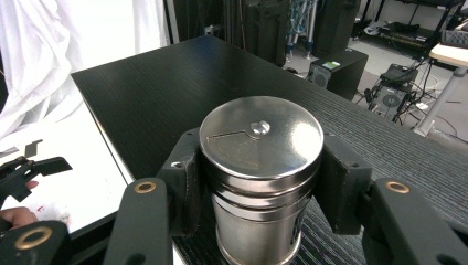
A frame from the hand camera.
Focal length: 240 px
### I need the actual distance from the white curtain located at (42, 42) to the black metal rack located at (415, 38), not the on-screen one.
about 300.0cm

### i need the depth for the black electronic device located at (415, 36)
about 229.0cm

